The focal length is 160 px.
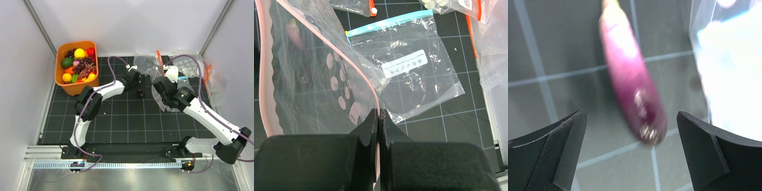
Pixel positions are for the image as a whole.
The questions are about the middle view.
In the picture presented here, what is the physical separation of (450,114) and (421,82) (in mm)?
115

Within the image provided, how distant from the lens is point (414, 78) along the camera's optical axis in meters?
0.410

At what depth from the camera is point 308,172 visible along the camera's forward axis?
30 mm

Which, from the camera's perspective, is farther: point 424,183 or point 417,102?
point 417,102

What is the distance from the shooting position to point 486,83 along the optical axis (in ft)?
1.465

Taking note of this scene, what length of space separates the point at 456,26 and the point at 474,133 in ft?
1.008

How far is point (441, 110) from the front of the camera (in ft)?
1.354

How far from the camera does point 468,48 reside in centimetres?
45.0

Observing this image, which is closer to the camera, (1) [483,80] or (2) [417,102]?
(2) [417,102]

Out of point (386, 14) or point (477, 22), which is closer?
point (386, 14)

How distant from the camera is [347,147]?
40 mm

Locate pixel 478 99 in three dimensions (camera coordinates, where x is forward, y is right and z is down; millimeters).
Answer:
(436, 275, 11)

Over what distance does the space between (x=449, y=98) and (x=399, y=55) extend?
0.587ft

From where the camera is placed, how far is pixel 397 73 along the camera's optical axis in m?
0.404

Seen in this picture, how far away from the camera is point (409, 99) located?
0.401 meters

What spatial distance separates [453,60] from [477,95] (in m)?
0.120

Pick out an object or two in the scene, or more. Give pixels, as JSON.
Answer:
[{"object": "clear zip-top bag", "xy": [305, 79]}]

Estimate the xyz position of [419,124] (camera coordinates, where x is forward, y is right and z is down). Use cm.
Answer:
(39.8, 9.6, 7.4)
